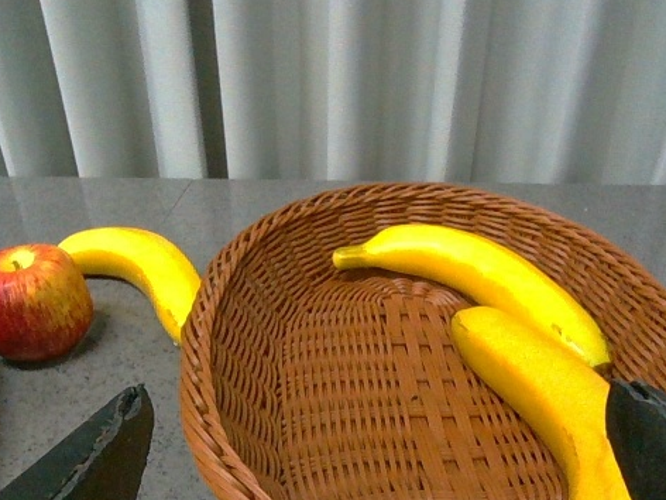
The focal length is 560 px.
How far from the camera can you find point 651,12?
1.932ft

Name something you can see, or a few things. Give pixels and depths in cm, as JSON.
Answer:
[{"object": "wicker basket", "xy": [288, 391], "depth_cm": 31.5}]

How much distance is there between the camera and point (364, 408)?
0.306 m

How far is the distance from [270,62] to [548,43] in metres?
0.297

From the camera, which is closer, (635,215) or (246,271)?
(246,271)

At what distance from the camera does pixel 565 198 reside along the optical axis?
614 mm

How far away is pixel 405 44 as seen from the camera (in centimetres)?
61.4

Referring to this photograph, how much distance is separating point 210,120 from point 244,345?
1.264ft

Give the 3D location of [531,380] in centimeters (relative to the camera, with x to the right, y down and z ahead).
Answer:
(10.0, 6.6, 28.3)

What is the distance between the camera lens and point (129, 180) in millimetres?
640

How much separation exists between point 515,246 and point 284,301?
6.69 inches

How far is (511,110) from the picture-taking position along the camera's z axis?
2.128ft

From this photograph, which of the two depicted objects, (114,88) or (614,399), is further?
(114,88)

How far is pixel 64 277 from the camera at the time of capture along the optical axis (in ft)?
1.137

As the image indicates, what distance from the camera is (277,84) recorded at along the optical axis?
634 mm

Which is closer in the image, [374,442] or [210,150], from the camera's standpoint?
[374,442]

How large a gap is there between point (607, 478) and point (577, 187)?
1.590ft

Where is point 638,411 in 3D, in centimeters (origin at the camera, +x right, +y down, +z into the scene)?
(4.9, 2.6, 9.0)
